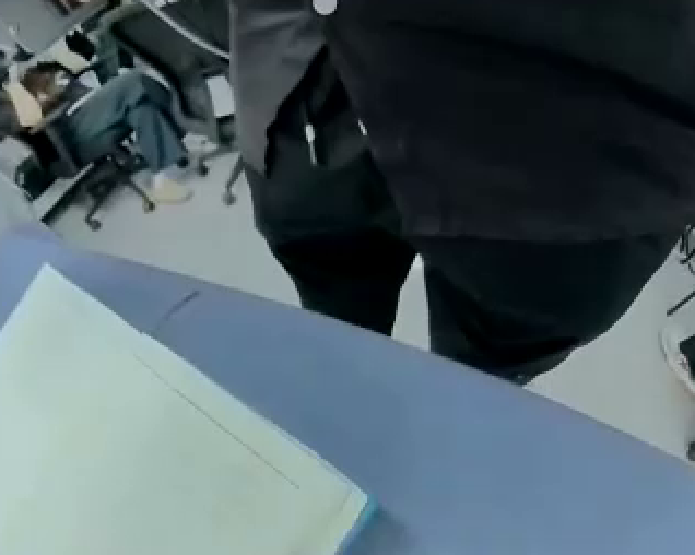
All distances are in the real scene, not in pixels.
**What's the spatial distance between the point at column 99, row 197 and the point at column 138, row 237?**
About 38 centimetres apart.

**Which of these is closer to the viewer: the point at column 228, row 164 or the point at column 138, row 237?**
The point at column 138, row 237 is closer to the camera.

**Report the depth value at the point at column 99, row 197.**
146 centimetres.

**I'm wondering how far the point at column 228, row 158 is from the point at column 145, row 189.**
Somewhere around 42 centimetres.

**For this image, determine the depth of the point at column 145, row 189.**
149 centimetres from the camera.

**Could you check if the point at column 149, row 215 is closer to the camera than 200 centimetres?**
Yes

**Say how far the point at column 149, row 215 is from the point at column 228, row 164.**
44 centimetres or so.

